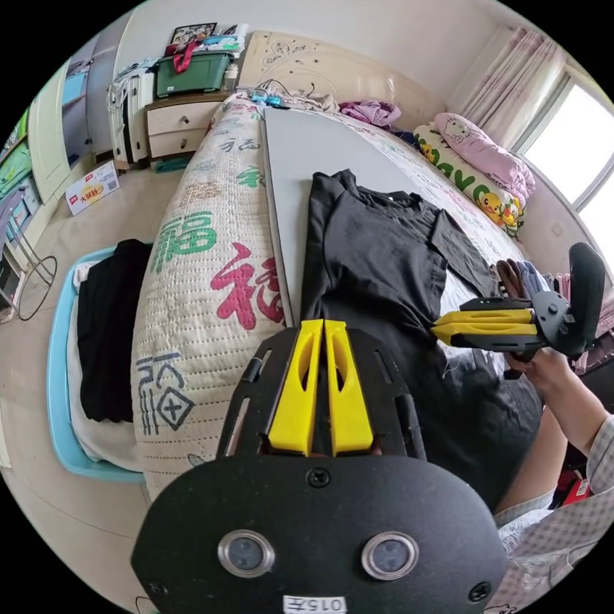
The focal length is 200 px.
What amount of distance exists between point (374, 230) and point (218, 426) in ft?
1.11

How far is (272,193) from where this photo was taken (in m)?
0.32

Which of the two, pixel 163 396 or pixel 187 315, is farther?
pixel 187 315

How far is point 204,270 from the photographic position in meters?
0.23

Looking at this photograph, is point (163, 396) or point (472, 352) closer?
point (163, 396)

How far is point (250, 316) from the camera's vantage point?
0.684 ft

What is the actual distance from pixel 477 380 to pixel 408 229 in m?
0.30

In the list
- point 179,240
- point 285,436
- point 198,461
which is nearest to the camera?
point 285,436

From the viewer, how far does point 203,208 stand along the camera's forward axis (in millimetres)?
289

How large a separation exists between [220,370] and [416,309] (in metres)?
0.24

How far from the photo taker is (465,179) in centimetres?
93.9

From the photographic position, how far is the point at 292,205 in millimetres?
305

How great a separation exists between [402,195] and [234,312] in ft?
1.53

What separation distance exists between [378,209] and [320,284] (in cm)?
25.9

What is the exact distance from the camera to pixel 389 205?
1.266 ft

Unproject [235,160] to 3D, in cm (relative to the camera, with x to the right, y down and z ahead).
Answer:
(-17.8, -35.3, 40.5)

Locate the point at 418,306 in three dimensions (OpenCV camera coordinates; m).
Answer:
(0.153, -0.002, 0.254)

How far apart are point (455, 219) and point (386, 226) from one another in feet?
1.51

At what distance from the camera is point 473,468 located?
0.477ft

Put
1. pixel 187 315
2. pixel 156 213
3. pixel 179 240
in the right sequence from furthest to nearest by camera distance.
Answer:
pixel 156 213 > pixel 179 240 > pixel 187 315

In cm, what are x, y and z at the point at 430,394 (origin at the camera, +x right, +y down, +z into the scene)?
(14.0, 9.9, 19.1)

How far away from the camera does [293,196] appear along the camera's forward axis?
12.65 inches

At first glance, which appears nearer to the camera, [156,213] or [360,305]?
[360,305]
